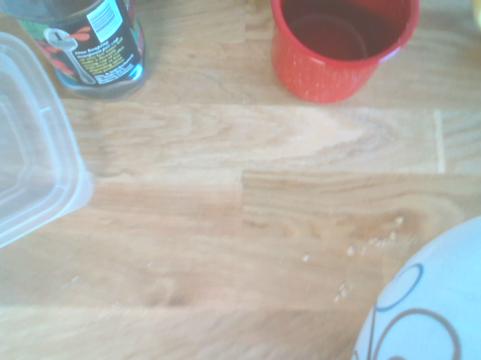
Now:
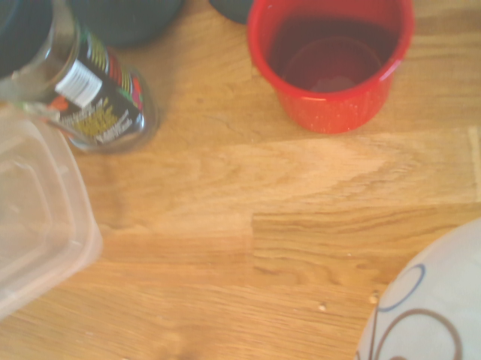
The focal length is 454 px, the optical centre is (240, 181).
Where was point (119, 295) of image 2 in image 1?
[104, 242]
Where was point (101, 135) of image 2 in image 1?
[102, 75]
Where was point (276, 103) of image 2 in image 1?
[268, 68]
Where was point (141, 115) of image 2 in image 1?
[141, 62]
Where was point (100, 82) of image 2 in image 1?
[121, 20]
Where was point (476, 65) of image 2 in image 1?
[441, 57]
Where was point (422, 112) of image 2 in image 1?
[396, 92]
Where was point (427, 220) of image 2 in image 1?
[396, 186]
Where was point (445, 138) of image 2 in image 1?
[414, 117]
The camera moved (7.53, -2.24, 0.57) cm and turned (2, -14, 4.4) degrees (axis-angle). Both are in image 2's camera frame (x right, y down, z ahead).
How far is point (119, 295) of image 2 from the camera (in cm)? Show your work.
Same point in image 1: (104, 242)
Lens distortion: small
Corrected for the turn = (104, 242) rotated by (-2, 14, -4.4) degrees = (224, 261)
Parallax in x = 224 - 119 = 105 px
Pixels from centre = 224 - 240 = -16 px
Depth = (focal length * move right - pixels from centre * move ahead) / parallax = (454 * 7.53 - (-16) * 0.57) / 105 = (3418.62 - (-9.12)) / 105 = 3427.74 / 105 = 32.6 cm
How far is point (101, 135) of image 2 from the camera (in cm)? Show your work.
Same point in image 1: (102, 75)
Lens distortion: small
Corrected for the turn = (102, 75) rotated by (-2, 14, -4.4) degrees = (211, 102)
Parallax in x = 211 - 101 = 110 px
Pixels from centre = 211 - 240 = -29 px
Depth = (focal length * move right - pixels from centre * move ahead) / parallax = (454 * 7.53 - (-29) * 0.57) / 110 = (3418.62 - (-16.53)) / 110 = 3435.15 / 110 = 31.2 cm
